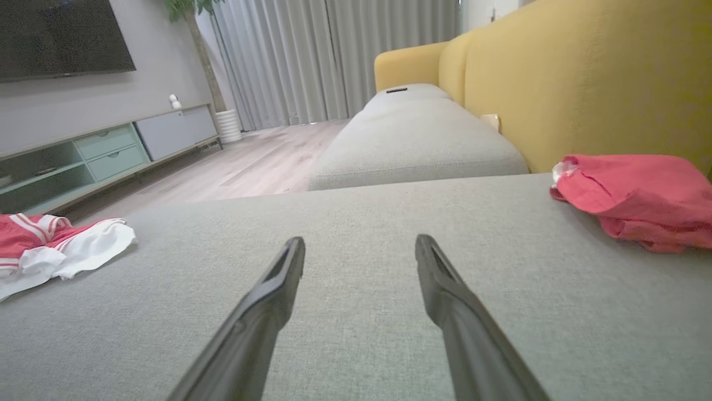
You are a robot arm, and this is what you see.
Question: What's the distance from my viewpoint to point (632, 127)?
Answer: Point (632, 127) sits about 48.3 cm away.

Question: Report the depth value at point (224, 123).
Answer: The depth is 320.2 cm.

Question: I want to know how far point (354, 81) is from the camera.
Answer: It's about 355.7 cm away.

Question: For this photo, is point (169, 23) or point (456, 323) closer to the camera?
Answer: Point (456, 323), by the look of it.

